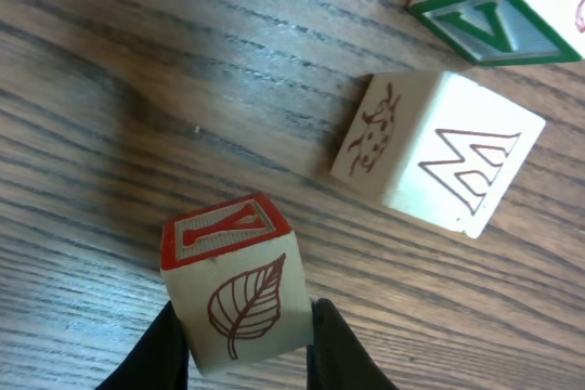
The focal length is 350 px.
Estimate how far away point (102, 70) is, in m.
0.09
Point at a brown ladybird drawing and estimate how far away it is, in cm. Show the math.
Position in the image: (369, 144)
Edge pixels: (360, 165), (392, 85)
Size in pixels = √((392 − 360)² + (165 − 85)²) = 86 px
Actual size ≈ 2.0 cm
Distance = focal length × actual size / size in pixels = 350 × 2.0 / 86 = 8.1 cm
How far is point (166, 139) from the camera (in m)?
0.09
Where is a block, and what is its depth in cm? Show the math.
Position in the image: (442, 137)
Edge pixels: (358, 110), (509, 185)
Size in pixels = √((509 − 358)² + (185 − 110)²) = 169 px
Actual size ≈ 3.9 cm
Distance = focal length × actual size / size in pixels = 350 × 3.9 / 169 = 8.1 cm
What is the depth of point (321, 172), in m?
0.10
